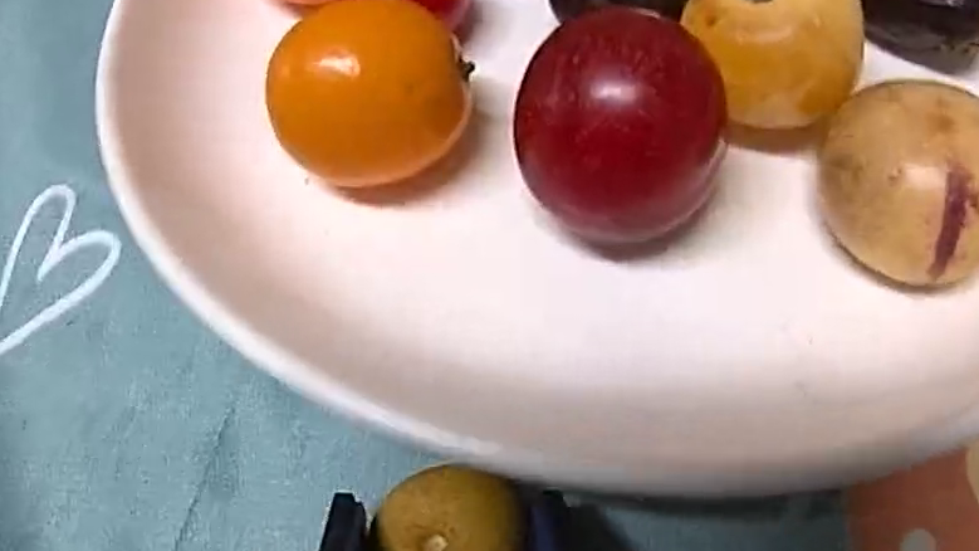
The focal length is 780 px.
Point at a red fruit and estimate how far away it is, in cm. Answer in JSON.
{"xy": [620, 122], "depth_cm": 11.8}
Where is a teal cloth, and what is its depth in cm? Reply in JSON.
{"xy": [60, 513], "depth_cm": 14.7}
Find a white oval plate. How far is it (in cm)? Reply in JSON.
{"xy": [730, 360], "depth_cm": 13.0}
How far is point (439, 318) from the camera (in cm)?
14.3
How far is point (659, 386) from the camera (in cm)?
12.9
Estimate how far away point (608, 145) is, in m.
0.119
